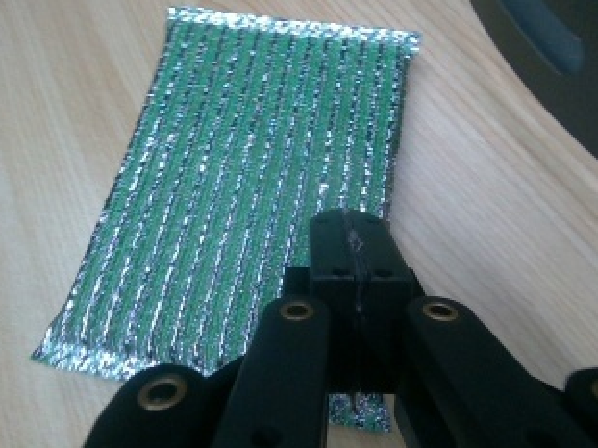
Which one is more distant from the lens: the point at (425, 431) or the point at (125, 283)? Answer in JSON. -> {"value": "point at (125, 283)"}
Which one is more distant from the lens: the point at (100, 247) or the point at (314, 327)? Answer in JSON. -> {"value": "point at (100, 247)"}
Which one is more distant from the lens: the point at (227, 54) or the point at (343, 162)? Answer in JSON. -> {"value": "point at (227, 54)"}
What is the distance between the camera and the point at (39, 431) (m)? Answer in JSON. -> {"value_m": 0.117}
